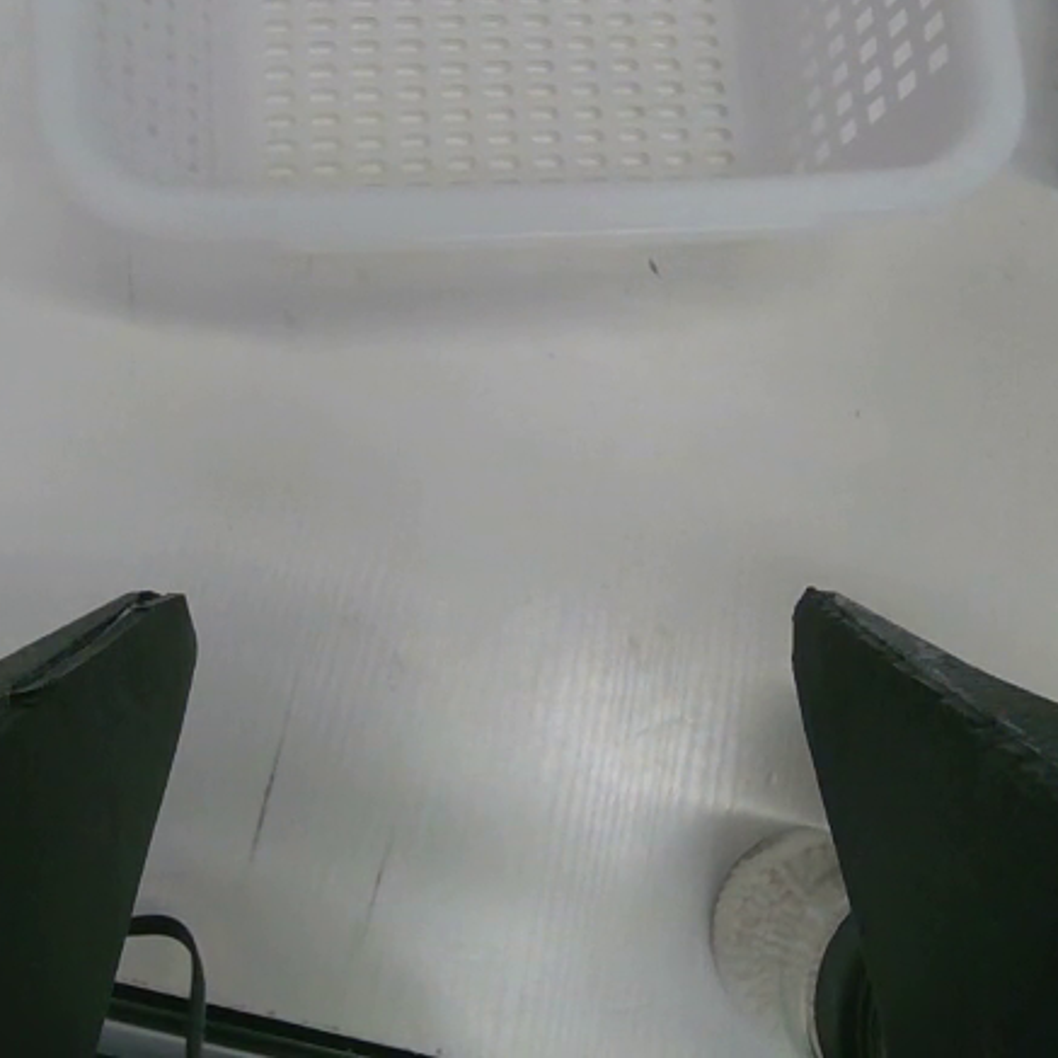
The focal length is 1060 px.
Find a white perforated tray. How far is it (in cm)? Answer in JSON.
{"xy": [359, 71], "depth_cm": 38.3}
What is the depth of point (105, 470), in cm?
35.0
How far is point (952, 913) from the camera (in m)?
0.096
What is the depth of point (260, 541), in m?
0.349
